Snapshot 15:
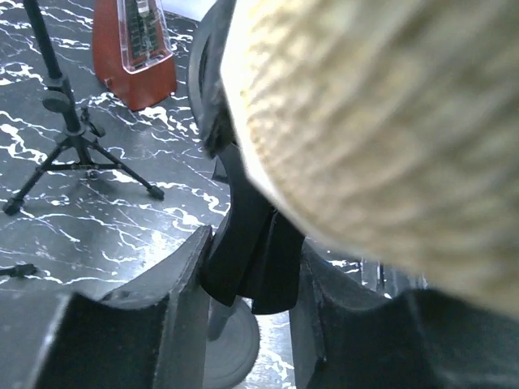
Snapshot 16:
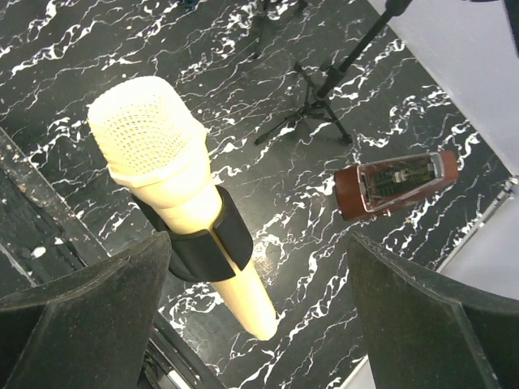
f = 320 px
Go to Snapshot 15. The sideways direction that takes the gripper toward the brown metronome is left.
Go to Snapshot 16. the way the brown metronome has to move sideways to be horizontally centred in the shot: left.
